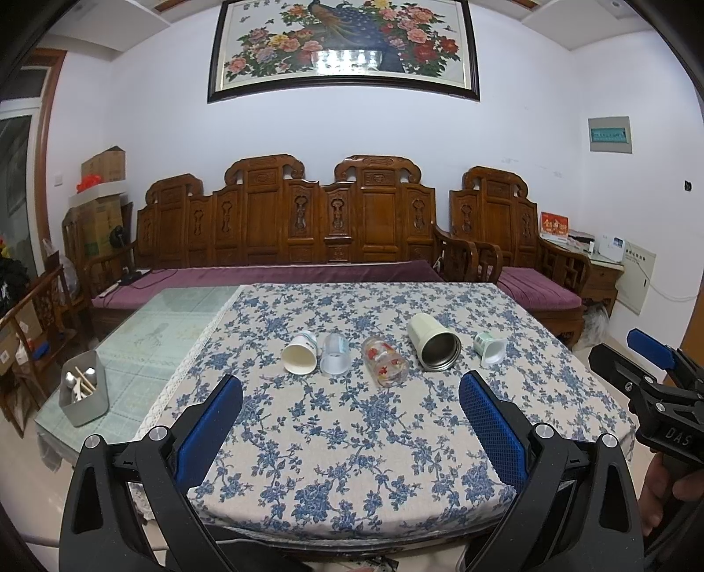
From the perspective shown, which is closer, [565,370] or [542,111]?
[565,370]

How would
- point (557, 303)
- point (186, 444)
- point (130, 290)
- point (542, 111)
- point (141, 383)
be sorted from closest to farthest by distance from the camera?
point (186, 444)
point (141, 383)
point (557, 303)
point (130, 290)
point (542, 111)

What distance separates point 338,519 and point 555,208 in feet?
7.311

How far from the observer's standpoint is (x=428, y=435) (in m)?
0.382

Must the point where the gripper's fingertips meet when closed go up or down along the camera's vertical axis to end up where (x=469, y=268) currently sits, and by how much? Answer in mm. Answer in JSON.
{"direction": "up", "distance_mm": 164}

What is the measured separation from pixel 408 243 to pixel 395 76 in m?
1.112

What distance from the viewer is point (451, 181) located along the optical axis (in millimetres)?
1533

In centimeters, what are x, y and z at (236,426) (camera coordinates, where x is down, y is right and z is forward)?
(21.2, -19.2, 38.7)

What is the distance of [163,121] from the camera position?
50.77 inches

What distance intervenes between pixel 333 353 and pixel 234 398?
408 millimetres

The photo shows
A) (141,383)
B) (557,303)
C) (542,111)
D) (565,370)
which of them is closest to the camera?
(141,383)

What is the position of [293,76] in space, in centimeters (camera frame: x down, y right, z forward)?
(-140.2, -36.6, 124.7)

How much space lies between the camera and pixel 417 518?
25.4cm

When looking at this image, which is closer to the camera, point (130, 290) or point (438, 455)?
point (438, 455)

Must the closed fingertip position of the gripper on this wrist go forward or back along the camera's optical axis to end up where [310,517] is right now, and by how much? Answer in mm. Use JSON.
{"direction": "forward", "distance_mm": 126}

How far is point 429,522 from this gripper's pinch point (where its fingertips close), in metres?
0.303

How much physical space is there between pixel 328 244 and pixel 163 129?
155.5 cm

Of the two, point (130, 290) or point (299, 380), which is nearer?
point (299, 380)

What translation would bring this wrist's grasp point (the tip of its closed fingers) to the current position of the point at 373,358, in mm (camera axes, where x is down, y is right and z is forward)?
(78, 41, 372)

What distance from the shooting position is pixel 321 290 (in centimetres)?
91.7

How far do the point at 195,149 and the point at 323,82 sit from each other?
3.146 feet

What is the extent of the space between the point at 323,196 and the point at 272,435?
1418mm

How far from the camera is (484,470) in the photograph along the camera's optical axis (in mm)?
307

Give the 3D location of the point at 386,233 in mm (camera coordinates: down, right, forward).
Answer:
(-392, 207, 1578)

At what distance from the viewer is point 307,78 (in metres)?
1.258

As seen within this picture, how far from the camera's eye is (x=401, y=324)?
71.7 cm

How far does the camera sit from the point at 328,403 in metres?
0.455
